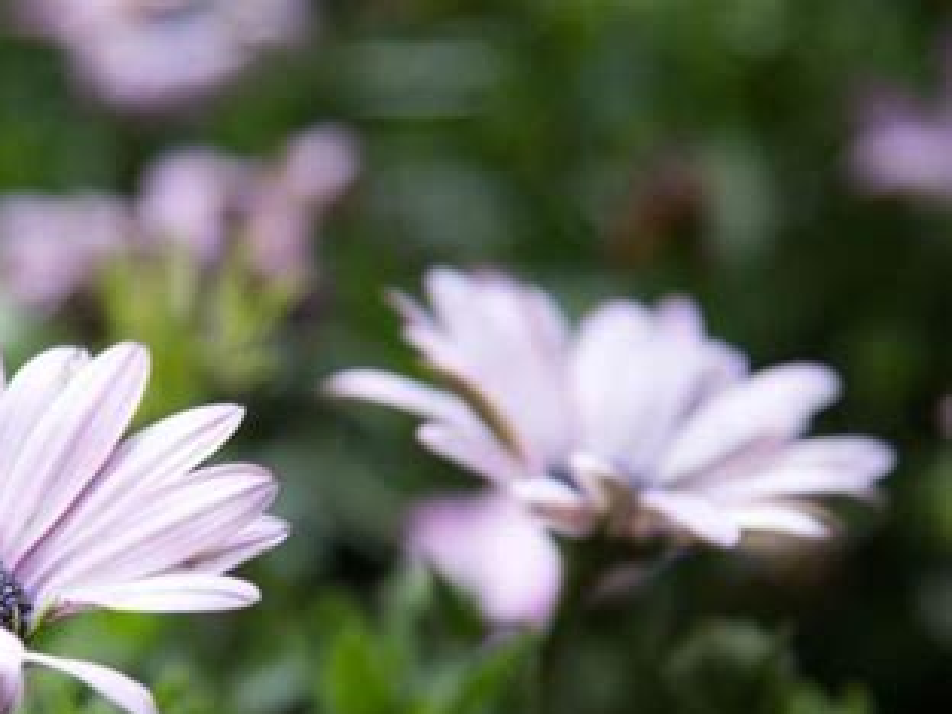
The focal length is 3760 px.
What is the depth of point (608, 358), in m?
0.395
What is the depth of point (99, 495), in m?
0.327
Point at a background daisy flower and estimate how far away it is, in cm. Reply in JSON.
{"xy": [617, 416], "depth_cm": 39.1}
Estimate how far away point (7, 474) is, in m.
0.334
